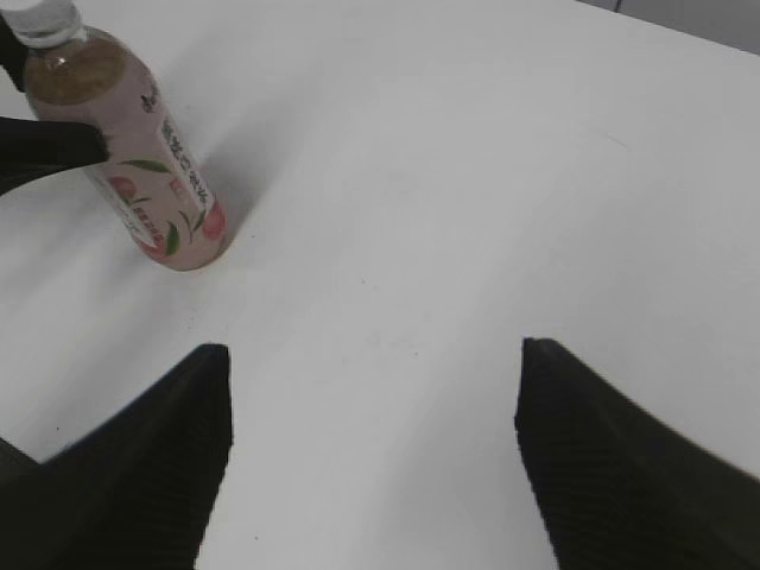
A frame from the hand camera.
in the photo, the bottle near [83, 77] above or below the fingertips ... Above
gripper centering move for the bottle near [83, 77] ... Left: 13.8 centimetres, up: 3.7 centimetres
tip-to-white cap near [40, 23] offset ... Left: 14.5 centimetres, up: 6.2 centimetres, forward: 18.5 centimetres
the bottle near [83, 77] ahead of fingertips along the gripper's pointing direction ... 20.1 centimetres
